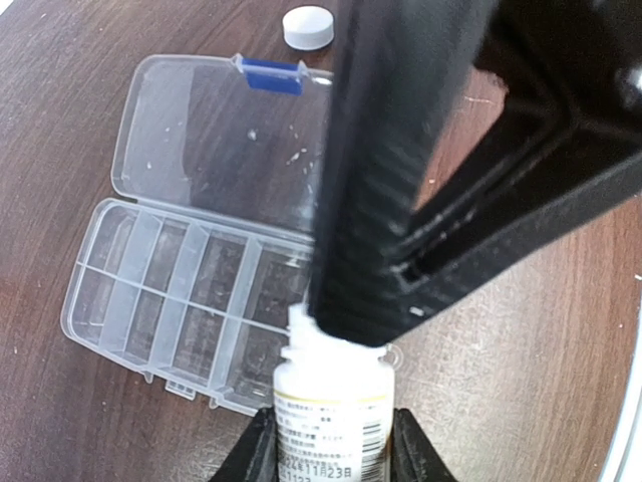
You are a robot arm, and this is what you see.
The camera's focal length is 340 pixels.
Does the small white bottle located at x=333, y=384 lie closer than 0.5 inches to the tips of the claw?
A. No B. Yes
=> A.
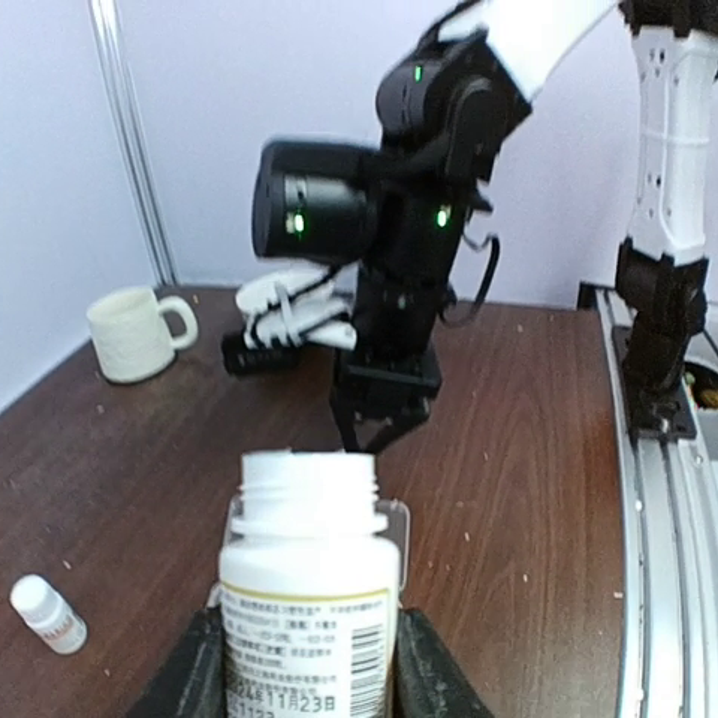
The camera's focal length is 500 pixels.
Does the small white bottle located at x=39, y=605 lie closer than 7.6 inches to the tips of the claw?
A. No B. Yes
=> A.
